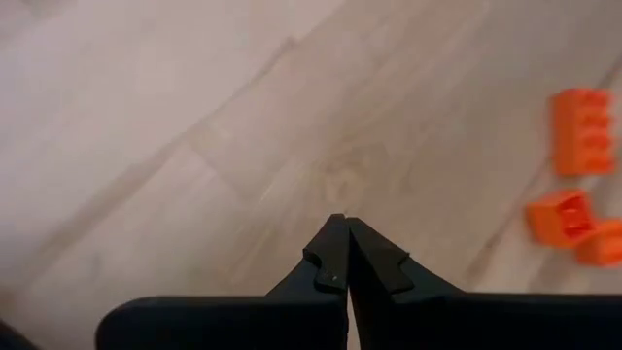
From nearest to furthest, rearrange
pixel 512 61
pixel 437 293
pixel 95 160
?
1. pixel 437 293
2. pixel 95 160
3. pixel 512 61

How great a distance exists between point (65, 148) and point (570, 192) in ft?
1.117

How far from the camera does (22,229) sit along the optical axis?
0.510 ft

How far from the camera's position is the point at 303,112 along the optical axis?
0.199 meters

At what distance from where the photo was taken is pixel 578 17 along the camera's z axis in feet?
0.892

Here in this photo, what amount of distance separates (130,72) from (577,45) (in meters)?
0.348

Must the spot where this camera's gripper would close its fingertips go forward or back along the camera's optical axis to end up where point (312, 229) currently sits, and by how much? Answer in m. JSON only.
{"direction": "forward", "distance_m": 0.086}

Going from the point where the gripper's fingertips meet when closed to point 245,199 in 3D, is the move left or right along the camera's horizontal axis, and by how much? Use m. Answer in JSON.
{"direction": "left", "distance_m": 0.050}

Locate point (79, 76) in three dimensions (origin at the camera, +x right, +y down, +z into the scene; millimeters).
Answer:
(-126, -55, 167)

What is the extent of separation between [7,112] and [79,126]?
0.032 metres

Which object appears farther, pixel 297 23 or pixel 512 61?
pixel 512 61

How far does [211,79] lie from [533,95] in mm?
247

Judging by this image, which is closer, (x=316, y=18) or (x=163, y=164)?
(x=163, y=164)

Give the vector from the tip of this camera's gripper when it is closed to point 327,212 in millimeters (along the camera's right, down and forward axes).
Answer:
(-2, 2, 89)

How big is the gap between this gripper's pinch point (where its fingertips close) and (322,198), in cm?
8.9

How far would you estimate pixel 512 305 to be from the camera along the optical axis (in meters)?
0.035

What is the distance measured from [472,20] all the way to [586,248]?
199 millimetres

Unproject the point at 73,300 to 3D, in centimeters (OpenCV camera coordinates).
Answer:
(-12.3, 6.3, 15.9)

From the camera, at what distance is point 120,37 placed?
174mm

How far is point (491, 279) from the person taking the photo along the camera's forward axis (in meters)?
0.229

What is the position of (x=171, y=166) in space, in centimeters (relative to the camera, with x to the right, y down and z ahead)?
(-8.0, -0.7, 17.6)

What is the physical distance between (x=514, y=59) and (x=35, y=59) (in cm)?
31.9

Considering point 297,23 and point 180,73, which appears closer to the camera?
point 180,73

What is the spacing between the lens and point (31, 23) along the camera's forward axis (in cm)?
16.3

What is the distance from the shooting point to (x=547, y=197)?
9.69 inches

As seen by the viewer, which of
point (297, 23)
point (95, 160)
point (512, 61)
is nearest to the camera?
point (95, 160)

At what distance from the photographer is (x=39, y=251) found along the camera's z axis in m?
0.157
